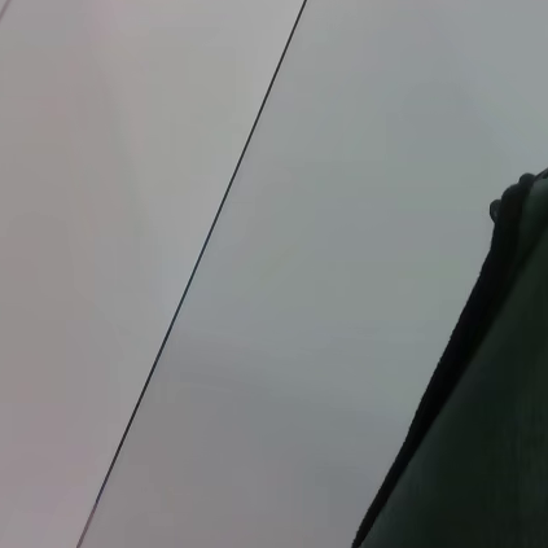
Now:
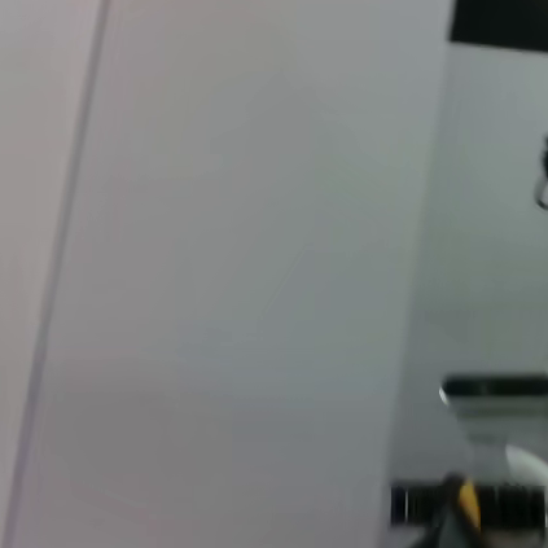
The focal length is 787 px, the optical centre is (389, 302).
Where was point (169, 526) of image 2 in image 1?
[255, 507]
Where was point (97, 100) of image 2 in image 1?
[282, 80]
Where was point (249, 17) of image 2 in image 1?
[440, 30]
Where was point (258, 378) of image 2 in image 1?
[377, 374]
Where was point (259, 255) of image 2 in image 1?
[404, 252]
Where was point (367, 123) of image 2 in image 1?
[539, 144]
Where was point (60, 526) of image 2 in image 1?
[148, 480]
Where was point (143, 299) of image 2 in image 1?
[281, 272]
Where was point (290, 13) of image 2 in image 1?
[481, 32]
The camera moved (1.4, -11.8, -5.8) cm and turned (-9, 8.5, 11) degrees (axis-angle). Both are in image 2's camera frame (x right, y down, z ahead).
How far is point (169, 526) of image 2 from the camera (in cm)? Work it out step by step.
Same point in image 1: (255, 507)
Lens distortion: small
With the camera's turn undone = (255, 507) rotated by (9, -8.5, -11) degrees = (168, 417)
Shift in y = 417 - 526 = -109 px
Pixels from centre = 417 - 302 = 115 px
Depth = (focal length * move down - pixels from centre * move ahead) / shift = (787 * (-11.8) - 115 * (-5.8)) / (-109) = (-9286.6 - (-667)) / (-109) = -8619.6 / (-109) = 79.1 cm
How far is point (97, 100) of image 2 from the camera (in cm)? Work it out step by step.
Same point in image 1: (282, 80)
Lens distortion: small
With the camera's turn undone = (282, 80) rotated by (9, -8.5, -11) degrees = (92, -32)
Shift in y = -32 - 100 = -132 px
Pixels from centre = -32 - 302 = -334 px
Depth = (focal length * move down - pixels from centre * move ahead) / shift = (787 * (-11.8) - (-334) * (-5.8)) / (-132) = (-9286.6 - 1937.2) / (-132) = -11223.8 / (-132) = 85.0 cm
